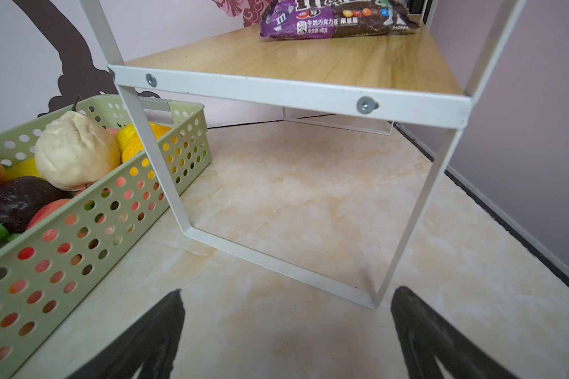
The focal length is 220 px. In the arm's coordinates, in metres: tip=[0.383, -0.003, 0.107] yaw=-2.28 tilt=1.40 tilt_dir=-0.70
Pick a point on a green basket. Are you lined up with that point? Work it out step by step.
Green basket: at (88, 234)
Going straight down, the gripper lands at: (292, 369)
Error right in the picture ≈ -0.169 m
Error up in the picture ≈ 0.075 m
Picture right, in the arm's axes = (cos(yaw), sin(yaw)) = (cos(-2.28), sin(-2.28)) = (-0.651, -0.759)
Picture up, in the arm's axes = (-sin(yaw), cos(yaw)) = (0.759, -0.651)
Move = error right × picture right + error up × picture up = -0.169 × (-0.651, -0.759) + 0.075 × (0.759, -0.651) = (0.167, 0.079) m
Goal = tip + move = (0.383, -0.003) + (0.167, 0.079) = (0.550, 0.076) m
Distance to move = √(0.167² + 0.079²) = 0.185 m
Lined up (within 0.02 m)? 0.185 ≥ 0.02, so no
